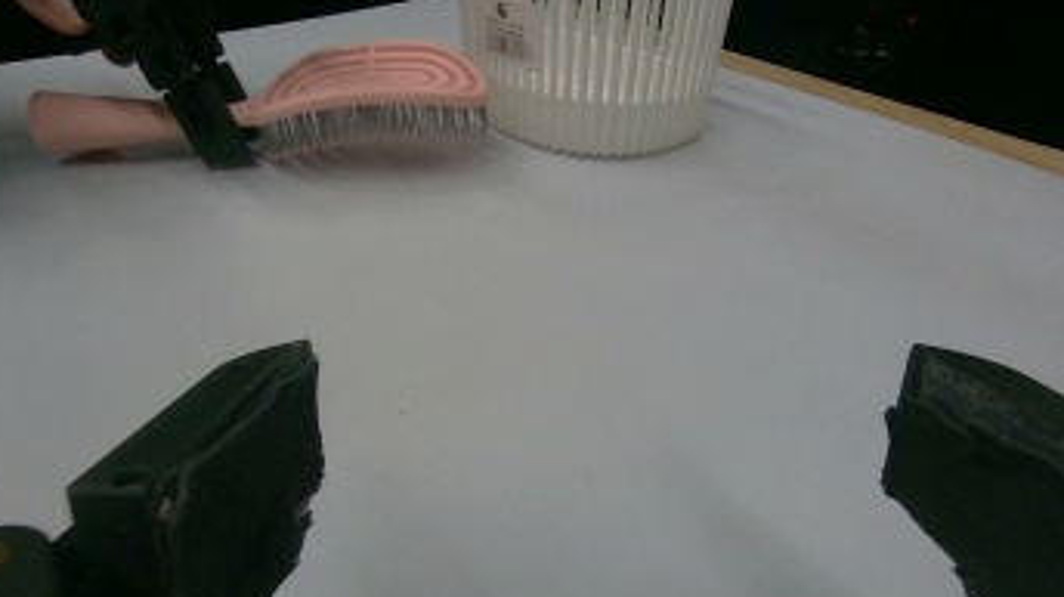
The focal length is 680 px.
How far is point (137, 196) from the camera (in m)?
0.32
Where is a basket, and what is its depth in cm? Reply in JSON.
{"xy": [592, 41], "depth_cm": 32.2}
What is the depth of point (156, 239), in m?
0.29
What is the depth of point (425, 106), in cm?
35.3
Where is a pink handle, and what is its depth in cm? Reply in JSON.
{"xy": [78, 122], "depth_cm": 32.7}
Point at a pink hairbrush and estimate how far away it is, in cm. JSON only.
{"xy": [388, 88], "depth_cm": 31.6}
